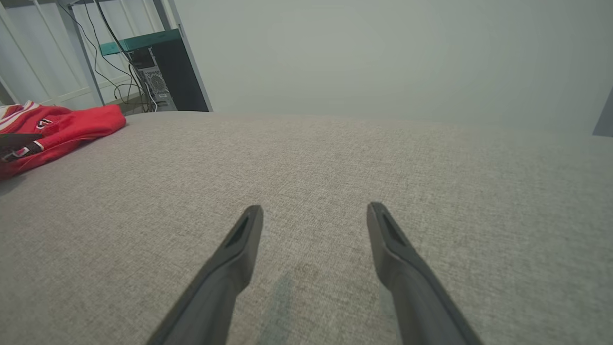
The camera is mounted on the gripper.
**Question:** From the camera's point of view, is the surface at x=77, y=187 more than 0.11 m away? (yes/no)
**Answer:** Yes.

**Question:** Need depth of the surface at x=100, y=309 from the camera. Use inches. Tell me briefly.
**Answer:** From the lens, the surface at x=100, y=309 is about 5 in away.

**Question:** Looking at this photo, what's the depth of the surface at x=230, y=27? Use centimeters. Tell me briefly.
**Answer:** The range from the camera to the surface at x=230, y=27 is 68 cm.

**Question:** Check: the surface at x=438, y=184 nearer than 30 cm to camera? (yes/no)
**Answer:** Yes.

